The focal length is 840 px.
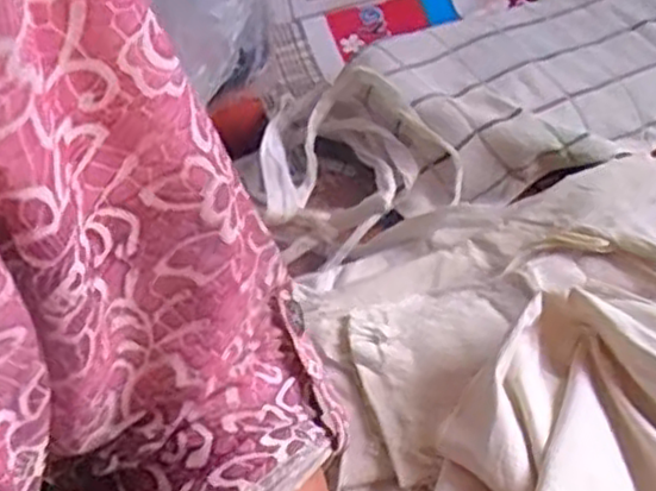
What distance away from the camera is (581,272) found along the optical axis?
0.595m

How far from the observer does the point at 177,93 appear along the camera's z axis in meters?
0.250

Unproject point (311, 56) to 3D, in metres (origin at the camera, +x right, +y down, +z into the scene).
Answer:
(-0.015, -0.205, 0.952)

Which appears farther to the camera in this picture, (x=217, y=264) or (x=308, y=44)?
(x=308, y=44)

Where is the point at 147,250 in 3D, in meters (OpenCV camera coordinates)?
(-0.054, 0.002, 0.271)

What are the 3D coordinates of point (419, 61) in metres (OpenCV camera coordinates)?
(0.087, -0.170, 0.792)

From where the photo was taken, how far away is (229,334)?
0.293 meters

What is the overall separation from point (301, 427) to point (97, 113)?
134 mm

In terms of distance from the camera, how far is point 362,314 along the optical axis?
1.916ft

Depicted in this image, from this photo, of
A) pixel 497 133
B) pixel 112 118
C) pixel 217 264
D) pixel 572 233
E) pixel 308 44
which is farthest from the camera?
pixel 308 44

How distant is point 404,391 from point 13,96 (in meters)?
0.402

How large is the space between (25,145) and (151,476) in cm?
14.5

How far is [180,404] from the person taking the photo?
0.294 m

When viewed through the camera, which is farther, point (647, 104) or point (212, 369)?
point (647, 104)

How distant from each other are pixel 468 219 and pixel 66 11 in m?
0.486

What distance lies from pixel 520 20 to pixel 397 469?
514mm

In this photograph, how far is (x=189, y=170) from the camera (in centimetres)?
26.2

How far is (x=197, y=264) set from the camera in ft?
0.911

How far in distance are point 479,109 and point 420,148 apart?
6.1cm

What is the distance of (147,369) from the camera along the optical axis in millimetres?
289

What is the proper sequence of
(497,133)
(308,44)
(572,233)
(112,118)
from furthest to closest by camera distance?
1. (308,44)
2. (497,133)
3. (572,233)
4. (112,118)

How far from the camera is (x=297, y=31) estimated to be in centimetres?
97.1

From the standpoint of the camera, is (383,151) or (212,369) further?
(383,151)
